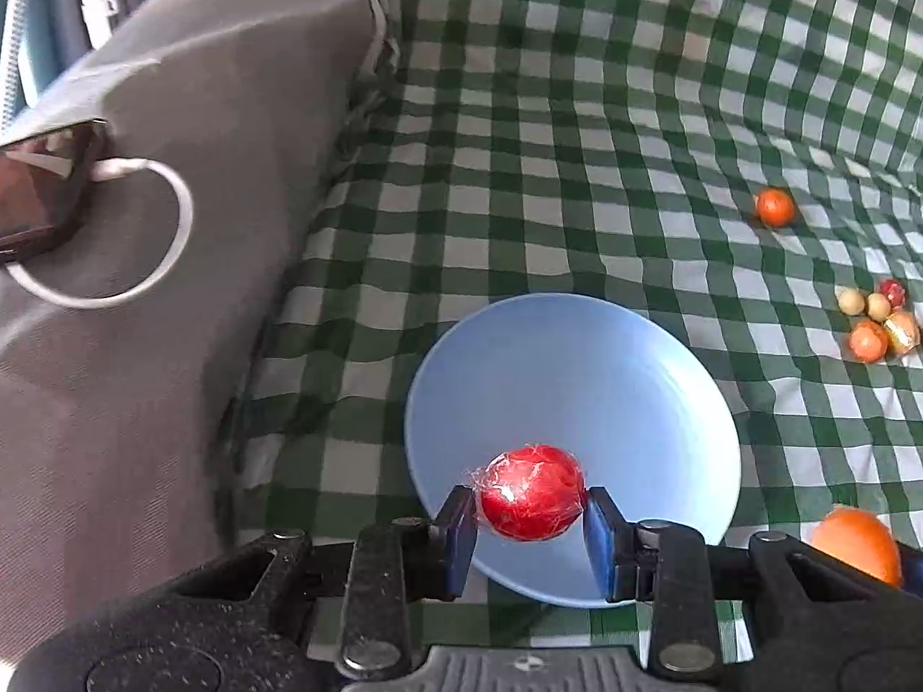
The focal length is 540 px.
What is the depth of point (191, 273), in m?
0.202
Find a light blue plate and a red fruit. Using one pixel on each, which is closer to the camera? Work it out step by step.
Light blue plate: pixel (577, 374), depth ≈ 33.1 cm
Red fruit: pixel (530, 492), depth ≈ 13.6 cm
Compare the depths: 13.6 < 33.1
Closer to the camera: red fruit
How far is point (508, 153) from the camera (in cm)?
45.3
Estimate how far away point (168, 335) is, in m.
0.183
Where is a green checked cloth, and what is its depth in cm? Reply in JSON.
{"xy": [618, 63], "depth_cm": 51.9}
